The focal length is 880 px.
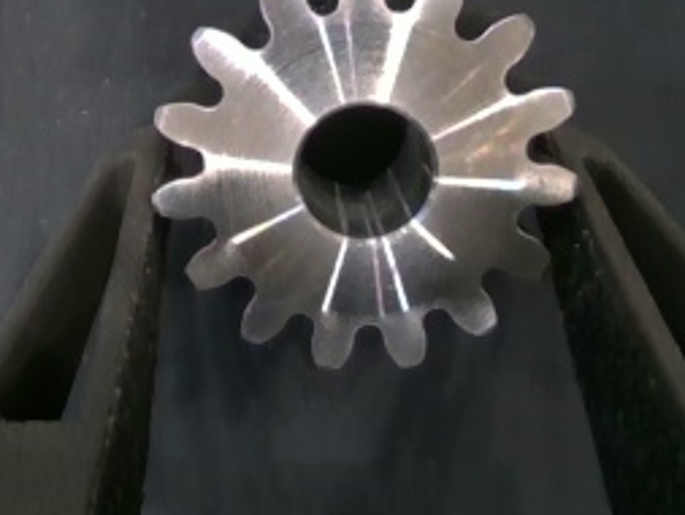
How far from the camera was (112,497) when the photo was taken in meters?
0.076

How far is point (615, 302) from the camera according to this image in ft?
0.307

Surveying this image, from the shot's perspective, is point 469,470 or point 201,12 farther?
point 469,470

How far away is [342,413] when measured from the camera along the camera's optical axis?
6.24 inches

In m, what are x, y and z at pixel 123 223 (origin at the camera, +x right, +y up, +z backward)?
(-0.025, 0.004, -0.098)

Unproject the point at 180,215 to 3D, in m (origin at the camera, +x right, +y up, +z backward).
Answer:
(-0.019, 0.005, -0.103)

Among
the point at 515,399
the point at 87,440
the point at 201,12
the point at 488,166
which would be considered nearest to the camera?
the point at 87,440

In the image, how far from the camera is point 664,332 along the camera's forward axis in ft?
0.292

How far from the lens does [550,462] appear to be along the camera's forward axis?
164 mm

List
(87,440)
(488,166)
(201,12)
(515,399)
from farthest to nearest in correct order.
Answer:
(515,399) > (201,12) > (488,166) > (87,440)

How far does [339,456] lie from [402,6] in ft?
0.261

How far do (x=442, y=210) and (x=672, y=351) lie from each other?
0.097 ft

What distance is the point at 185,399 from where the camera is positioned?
6.14 inches

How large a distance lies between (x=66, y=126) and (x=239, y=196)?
0.165 feet

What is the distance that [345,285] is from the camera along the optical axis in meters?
0.106

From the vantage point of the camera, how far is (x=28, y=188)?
5.57 inches

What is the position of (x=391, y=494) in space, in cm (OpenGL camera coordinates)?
(0.8, -4.3, -16.4)

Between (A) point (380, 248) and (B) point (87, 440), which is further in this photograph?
(A) point (380, 248)

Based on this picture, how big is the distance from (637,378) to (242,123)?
5.0cm

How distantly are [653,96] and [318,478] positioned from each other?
8.7cm

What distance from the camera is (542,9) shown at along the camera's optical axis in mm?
137

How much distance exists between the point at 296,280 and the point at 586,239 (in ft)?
0.110
